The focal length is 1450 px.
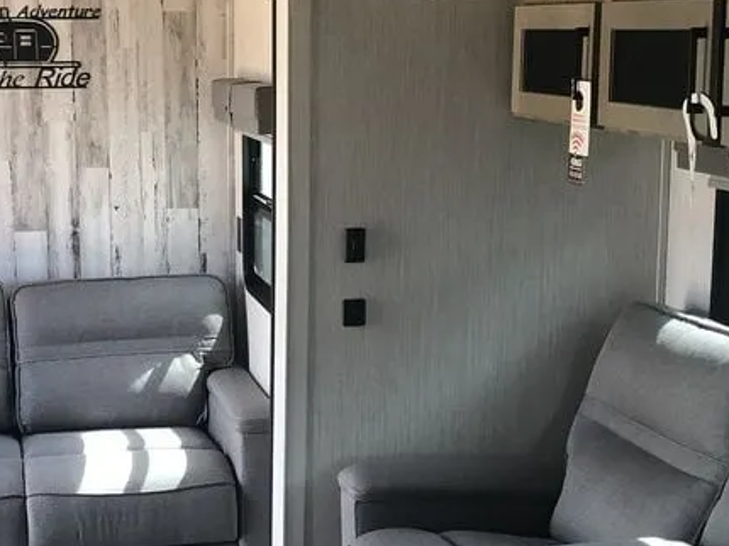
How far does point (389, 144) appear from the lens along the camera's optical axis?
388cm

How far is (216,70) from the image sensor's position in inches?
198

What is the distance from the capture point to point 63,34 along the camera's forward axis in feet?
16.0

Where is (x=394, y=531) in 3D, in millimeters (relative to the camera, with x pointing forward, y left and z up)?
(3662, -74, -653)

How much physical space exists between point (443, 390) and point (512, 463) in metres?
0.30

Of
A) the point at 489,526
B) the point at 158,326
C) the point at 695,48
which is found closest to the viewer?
the point at 695,48

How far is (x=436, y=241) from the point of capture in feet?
13.0

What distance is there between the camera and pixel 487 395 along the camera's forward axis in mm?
4040

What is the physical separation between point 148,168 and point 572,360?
174 centimetres

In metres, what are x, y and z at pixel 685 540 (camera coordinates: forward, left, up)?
(3.18, -0.69, -0.58)

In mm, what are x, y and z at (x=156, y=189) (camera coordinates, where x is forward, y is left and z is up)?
(5046, 727, 294)

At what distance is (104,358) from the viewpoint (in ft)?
15.4

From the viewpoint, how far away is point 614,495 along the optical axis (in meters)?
3.43

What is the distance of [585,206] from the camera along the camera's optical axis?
401 cm

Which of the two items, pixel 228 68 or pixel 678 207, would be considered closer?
pixel 678 207

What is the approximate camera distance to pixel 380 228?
3.91 metres

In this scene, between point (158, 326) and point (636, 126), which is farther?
point (158, 326)

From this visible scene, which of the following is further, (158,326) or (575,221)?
(158,326)

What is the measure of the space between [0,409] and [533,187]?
188 centimetres

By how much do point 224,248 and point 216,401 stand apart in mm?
750

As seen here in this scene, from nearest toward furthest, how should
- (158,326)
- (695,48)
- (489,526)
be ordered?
(695,48) → (489,526) → (158,326)

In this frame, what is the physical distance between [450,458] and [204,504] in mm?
765

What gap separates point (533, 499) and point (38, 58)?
2.30 metres
